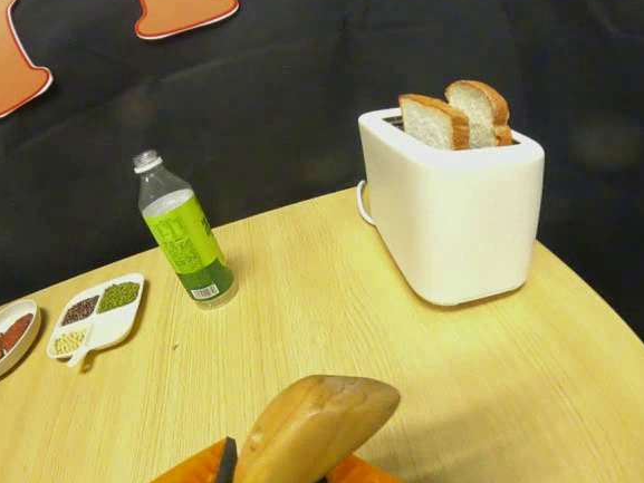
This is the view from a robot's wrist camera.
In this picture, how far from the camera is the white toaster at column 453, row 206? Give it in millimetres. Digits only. 253
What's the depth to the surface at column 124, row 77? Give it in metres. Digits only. 0.440
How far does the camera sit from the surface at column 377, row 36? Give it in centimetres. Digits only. 49.0
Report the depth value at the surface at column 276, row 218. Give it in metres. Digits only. 0.563
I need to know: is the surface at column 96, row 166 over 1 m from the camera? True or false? false
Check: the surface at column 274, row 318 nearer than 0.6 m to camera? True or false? true
